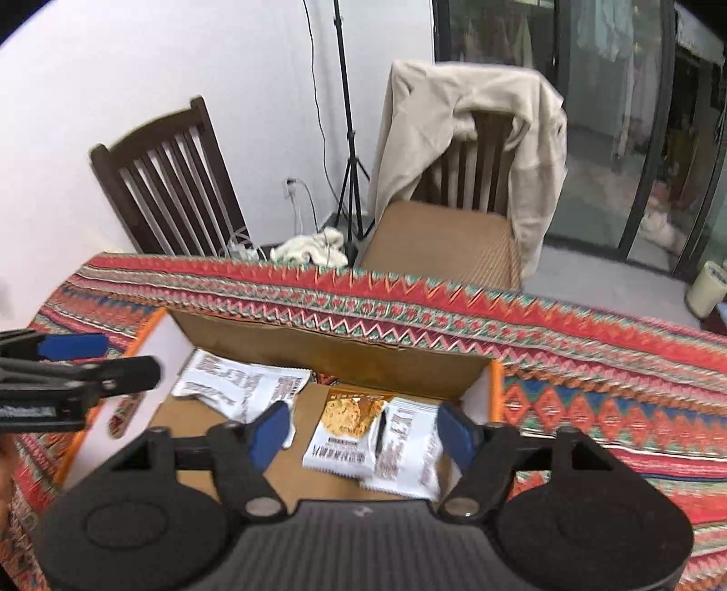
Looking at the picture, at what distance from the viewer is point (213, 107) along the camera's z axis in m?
0.80

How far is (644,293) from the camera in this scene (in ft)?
4.37

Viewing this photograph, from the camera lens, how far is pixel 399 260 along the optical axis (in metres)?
0.81

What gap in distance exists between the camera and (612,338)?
317 millimetres

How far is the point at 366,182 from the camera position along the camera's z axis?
5.133 ft

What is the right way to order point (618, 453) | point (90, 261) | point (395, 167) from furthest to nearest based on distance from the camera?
point (395, 167)
point (90, 261)
point (618, 453)

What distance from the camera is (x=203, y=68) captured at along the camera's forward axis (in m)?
0.69

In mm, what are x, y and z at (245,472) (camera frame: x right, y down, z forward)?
(-27, 32, 68)

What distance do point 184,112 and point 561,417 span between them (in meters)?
1.05

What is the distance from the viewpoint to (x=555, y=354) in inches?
12.34

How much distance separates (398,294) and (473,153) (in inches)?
27.06

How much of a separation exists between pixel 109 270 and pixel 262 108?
834mm

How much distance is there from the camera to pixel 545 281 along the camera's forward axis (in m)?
1.43

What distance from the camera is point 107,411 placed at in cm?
24.2

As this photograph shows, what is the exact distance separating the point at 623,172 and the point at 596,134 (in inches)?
10.38

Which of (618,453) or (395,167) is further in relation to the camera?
(395,167)

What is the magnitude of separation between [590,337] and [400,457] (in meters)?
0.26

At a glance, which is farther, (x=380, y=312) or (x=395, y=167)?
(x=395, y=167)

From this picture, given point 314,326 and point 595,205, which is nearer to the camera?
point 314,326

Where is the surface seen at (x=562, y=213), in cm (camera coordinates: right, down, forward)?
(115.6, -67.0, 164.8)

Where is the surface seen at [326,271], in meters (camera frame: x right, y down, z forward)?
(-0.051, -0.074, 0.436)

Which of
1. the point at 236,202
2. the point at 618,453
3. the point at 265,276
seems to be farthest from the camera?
the point at 236,202

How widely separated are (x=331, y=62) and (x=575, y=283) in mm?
1507
